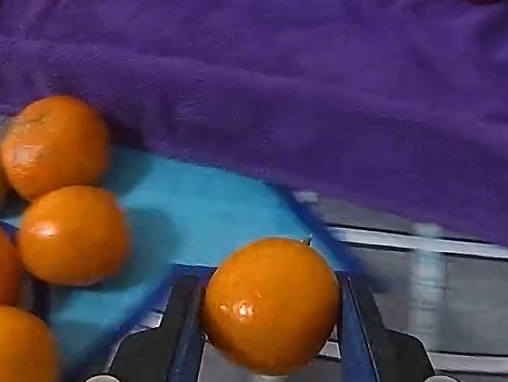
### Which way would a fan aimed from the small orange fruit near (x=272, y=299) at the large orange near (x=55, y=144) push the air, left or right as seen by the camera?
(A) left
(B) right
(A)

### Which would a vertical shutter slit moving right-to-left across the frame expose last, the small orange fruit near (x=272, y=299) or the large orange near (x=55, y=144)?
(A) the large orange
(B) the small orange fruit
(A)

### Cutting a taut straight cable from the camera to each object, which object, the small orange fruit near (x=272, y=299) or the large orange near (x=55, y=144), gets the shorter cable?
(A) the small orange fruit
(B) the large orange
(A)

